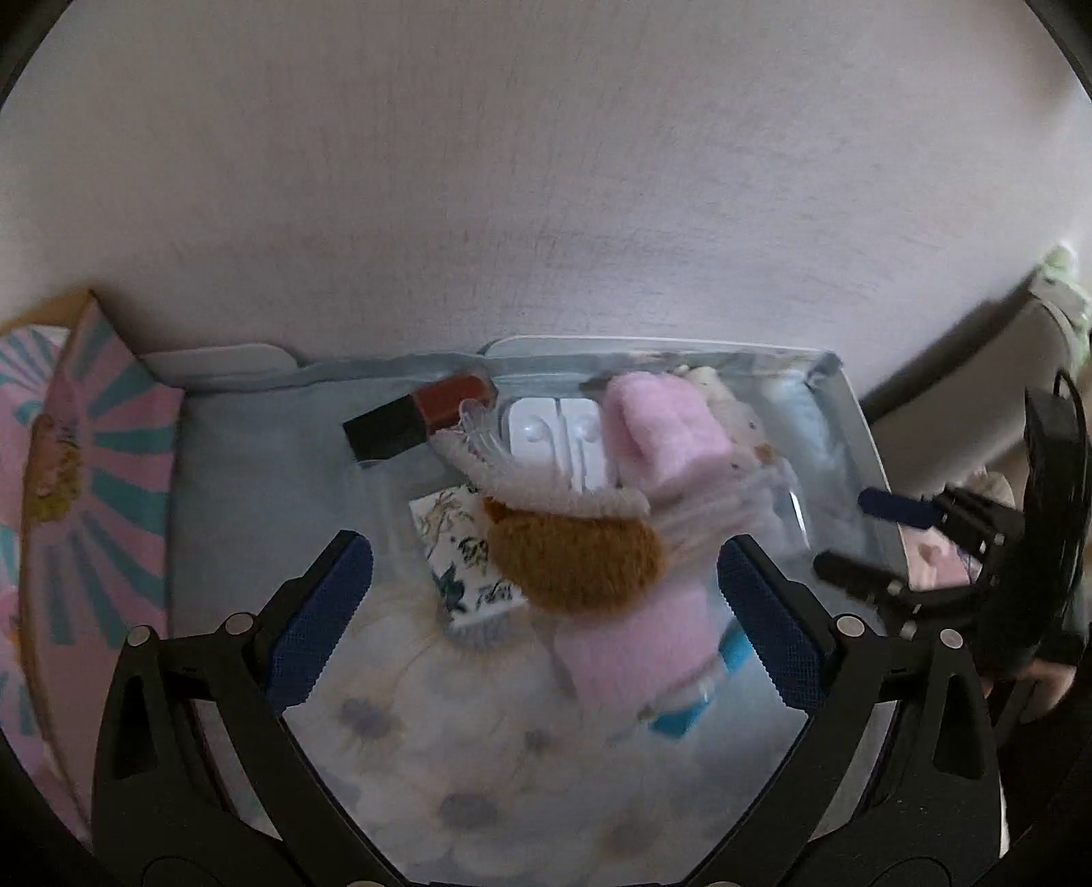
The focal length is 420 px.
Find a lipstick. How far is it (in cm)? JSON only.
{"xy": [403, 423], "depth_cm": 18.8}
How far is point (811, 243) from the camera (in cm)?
16.9
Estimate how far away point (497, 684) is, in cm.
15.2
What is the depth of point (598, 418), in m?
0.214
